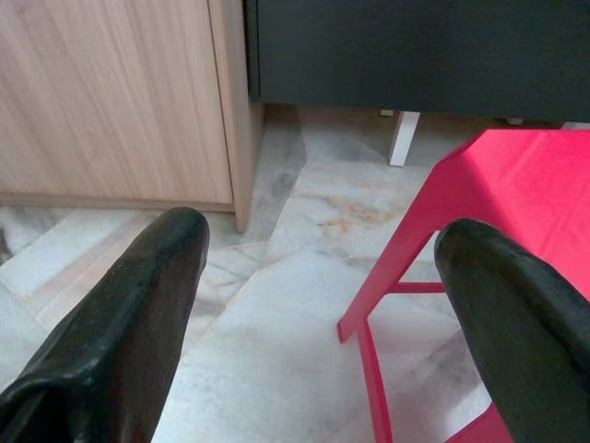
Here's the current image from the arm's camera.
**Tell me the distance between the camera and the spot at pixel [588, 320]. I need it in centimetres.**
6.1

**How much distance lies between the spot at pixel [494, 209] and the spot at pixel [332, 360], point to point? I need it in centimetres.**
46.2

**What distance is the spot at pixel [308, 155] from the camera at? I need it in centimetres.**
102.5

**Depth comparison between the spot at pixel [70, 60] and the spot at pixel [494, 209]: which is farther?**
spot at pixel [70, 60]

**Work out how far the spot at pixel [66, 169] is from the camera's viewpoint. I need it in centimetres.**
70.2

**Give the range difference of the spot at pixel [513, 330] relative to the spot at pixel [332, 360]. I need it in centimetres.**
-57.8

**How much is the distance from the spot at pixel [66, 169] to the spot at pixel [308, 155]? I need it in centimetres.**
57.4

